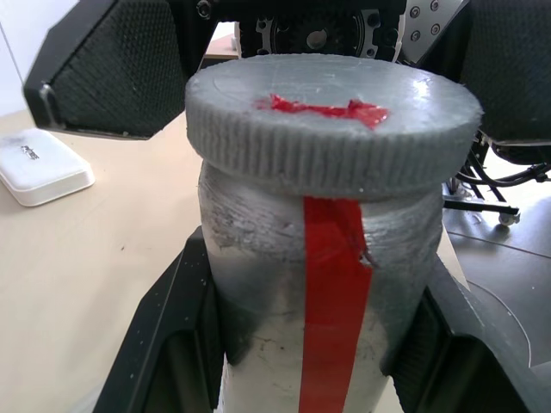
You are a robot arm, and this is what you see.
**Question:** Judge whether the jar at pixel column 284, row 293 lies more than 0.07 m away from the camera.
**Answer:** no

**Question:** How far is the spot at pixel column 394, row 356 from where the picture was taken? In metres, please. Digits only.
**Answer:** 0.068

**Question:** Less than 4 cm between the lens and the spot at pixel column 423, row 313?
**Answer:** no

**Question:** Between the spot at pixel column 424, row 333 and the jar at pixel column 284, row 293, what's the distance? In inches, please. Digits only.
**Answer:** 1.1

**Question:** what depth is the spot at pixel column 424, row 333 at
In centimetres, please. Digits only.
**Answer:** 6.1

